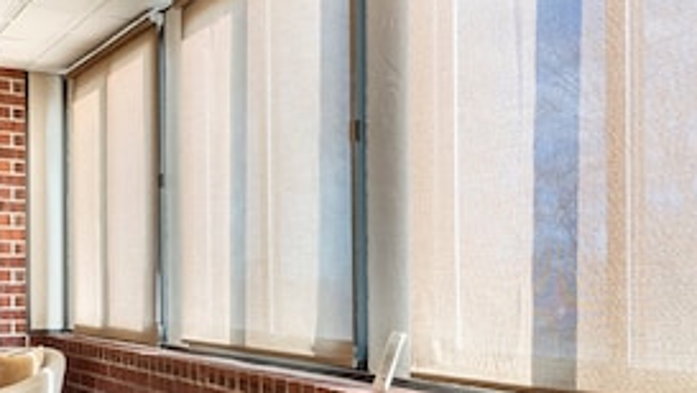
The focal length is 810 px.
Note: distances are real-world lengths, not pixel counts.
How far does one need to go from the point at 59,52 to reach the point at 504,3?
3.55 m

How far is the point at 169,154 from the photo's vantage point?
4.31 m

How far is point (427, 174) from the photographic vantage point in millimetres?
2700

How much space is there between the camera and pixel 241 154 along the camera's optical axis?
12.0 feet

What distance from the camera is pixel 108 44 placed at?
4968mm

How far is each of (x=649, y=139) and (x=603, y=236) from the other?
10.3 inches

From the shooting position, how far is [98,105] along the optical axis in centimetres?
519

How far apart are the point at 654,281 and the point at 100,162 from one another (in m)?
3.85

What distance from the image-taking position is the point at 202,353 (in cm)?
390

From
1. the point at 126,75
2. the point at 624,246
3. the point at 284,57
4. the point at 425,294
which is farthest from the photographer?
the point at 126,75

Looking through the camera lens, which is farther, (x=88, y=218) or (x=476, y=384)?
(x=88, y=218)

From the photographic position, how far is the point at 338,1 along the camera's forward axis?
10.4 feet

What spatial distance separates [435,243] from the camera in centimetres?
266

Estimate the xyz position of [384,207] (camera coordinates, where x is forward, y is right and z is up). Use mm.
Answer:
(2855, 115, -46)

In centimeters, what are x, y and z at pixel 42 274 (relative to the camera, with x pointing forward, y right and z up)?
(549, -217, -54)

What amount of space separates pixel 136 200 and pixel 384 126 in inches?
88.5

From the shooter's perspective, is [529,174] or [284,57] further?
[284,57]

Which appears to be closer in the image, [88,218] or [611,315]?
[611,315]

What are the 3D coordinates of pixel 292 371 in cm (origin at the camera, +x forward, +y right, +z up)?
(321, -23, -71)

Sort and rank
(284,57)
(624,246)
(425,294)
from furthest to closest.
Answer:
(284,57) > (425,294) > (624,246)

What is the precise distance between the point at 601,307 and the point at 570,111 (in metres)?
0.53

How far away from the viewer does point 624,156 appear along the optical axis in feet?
7.07

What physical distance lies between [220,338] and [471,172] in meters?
1.71
